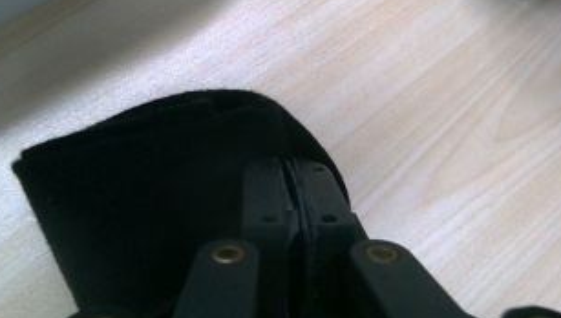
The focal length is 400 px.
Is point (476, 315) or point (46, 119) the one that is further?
point (476, 315)

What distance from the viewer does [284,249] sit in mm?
75

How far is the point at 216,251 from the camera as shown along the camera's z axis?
70 millimetres

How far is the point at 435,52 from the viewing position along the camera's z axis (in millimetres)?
156

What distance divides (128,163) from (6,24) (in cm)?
6.3

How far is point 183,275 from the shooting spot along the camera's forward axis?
9.6 centimetres

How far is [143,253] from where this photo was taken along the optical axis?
0.304ft

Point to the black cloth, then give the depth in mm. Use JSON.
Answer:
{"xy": [132, 194], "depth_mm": 91}

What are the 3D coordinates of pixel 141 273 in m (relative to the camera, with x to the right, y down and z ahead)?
(-0.034, 0.028, 0.093)

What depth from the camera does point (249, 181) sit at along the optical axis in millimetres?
93

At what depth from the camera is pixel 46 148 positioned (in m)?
0.089

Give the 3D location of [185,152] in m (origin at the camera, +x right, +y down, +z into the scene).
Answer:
(-0.023, -0.002, 0.094)

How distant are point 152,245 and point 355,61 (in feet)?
0.313

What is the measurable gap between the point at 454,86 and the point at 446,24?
24mm

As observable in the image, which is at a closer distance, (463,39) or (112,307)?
(112,307)

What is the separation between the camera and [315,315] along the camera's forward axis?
7.7cm

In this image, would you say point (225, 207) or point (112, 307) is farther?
point (225, 207)

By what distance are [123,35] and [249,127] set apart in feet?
0.180
